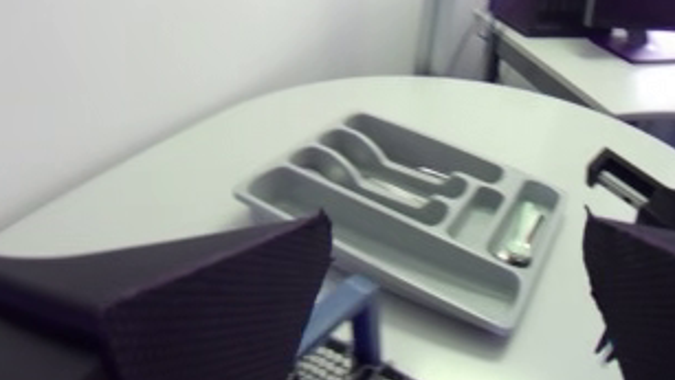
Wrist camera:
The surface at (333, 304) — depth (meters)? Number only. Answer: 0.262
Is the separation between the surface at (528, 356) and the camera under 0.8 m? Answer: yes
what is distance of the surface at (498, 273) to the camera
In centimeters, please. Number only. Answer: 53.1
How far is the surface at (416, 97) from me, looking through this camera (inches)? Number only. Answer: 38.1
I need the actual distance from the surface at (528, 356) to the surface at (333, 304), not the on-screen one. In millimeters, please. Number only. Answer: 300
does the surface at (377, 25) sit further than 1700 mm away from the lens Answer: no
